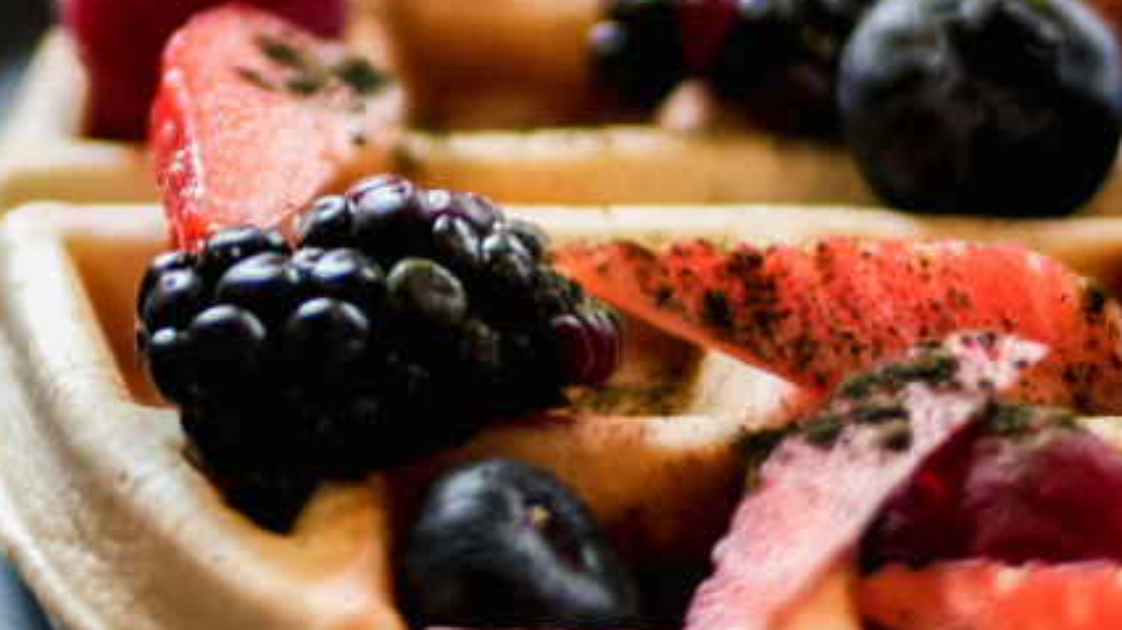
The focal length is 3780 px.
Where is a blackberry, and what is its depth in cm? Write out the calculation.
Pixel: (362, 341)
Edge pixels: (146, 378), (601, 309)
Size in the image = √((601 − 146)² + (378 − 309)²) = 460 px
Actual size ≈ 2.3 cm
Depth = focal length × actual size / size in the image = 3780 × 2.3 / 460 = 18.9 cm
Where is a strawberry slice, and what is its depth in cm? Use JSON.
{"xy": [867, 309], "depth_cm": 20.1}
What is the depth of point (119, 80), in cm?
22.8
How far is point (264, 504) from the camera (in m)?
0.192
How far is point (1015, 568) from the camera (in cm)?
18.5
